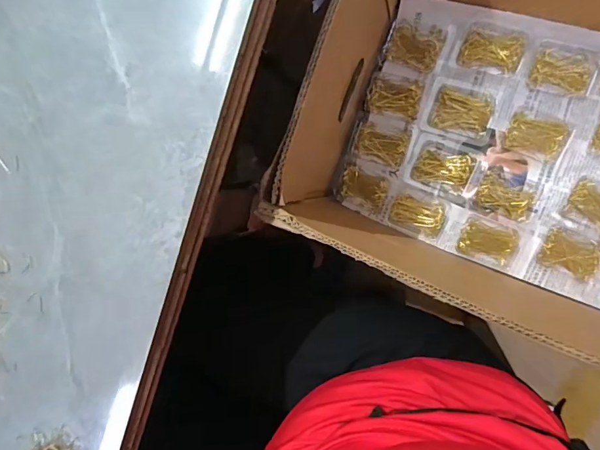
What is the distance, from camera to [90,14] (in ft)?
1.016

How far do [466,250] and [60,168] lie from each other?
0.489m

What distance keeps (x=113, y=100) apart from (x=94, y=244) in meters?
0.117

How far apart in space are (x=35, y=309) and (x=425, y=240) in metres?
0.472

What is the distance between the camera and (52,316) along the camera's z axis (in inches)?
13.77

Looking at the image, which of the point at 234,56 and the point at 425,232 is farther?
the point at 425,232

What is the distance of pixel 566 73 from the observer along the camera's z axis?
1.638ft

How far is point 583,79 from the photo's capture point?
0.493 metres

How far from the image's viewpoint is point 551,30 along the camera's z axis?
0.496 m

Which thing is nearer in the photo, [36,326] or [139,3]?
[139,3]

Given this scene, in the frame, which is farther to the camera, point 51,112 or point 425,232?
point 425,232

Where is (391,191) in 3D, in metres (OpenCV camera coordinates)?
(0.138, -0.050, 0.594)

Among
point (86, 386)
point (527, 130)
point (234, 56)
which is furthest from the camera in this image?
point (527, 130)

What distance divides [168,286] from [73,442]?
17.4 centimetres

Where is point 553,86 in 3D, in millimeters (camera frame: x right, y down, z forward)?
(333, -182, 515)

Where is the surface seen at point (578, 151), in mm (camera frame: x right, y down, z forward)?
(364, -96, 512)

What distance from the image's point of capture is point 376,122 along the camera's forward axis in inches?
23.39

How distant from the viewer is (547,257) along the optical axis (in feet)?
1.715

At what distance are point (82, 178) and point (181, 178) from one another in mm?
92

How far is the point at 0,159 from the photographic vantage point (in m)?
0.347

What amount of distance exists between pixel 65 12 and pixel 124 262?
199mm

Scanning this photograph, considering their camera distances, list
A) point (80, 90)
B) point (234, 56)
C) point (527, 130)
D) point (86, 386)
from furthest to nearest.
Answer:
point (527, 130) > point (86, 386) > point (80, 90) > point (234, 56)

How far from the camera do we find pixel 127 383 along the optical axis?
1.089ft
